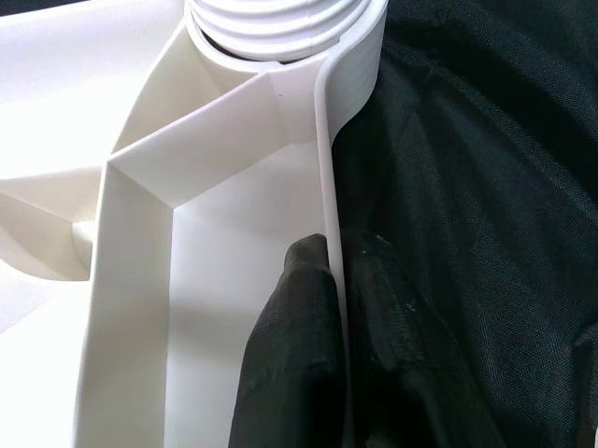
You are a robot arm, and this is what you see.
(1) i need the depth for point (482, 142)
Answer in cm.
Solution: 11.2
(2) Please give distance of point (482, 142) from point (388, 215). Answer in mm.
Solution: 35
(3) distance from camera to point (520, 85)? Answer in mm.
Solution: 108
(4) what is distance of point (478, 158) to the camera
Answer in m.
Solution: 0.111
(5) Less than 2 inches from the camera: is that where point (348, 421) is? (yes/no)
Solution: No
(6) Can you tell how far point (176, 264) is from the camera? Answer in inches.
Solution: 5.4
